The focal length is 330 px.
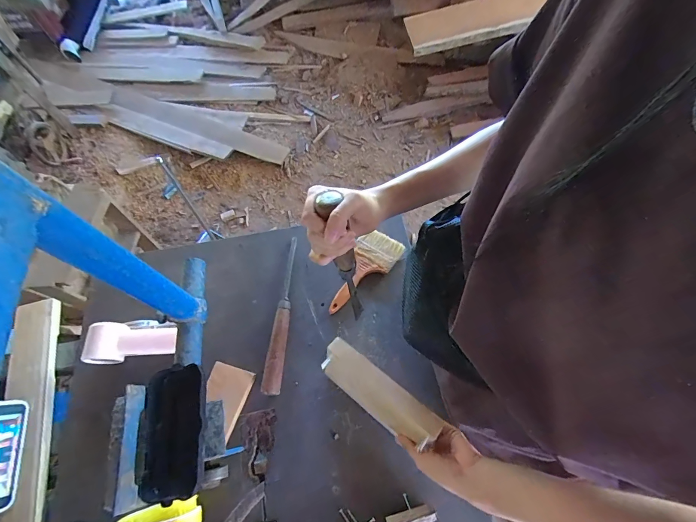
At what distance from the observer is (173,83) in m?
2.088

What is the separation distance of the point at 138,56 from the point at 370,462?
275.8 cm

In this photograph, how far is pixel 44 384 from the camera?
1.912 feet

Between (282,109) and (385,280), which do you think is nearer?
(385,280)

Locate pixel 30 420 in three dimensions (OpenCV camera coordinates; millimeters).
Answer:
(-529, 266, 557)

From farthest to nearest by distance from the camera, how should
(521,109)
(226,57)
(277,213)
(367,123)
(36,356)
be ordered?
(226,57) → (367,123) → (277,213) → (36,356) → (521,109)

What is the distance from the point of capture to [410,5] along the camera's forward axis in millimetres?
1936

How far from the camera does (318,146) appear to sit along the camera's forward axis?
185.0 cm

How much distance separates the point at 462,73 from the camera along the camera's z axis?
184.0 cm

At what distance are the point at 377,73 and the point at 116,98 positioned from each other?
62.51 inches

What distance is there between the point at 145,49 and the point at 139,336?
97.90 inches

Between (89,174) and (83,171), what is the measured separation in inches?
1.21

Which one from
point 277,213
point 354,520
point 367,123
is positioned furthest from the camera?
point 367,123

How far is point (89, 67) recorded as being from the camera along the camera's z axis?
6.761ft

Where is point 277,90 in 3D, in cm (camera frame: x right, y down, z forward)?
(-43.2, -104.9, 205.0)

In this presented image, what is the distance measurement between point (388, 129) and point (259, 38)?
116.0cm

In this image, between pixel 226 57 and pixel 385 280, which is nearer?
pixel 385 280

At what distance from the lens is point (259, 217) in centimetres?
166.7

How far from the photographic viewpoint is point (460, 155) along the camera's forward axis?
0.428 meters

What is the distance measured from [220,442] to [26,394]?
485 millimetres

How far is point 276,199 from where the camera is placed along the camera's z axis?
5.636 ft

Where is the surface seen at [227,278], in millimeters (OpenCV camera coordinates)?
(-245, 35, 680)

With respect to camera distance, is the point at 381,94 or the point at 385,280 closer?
the point at 385,280
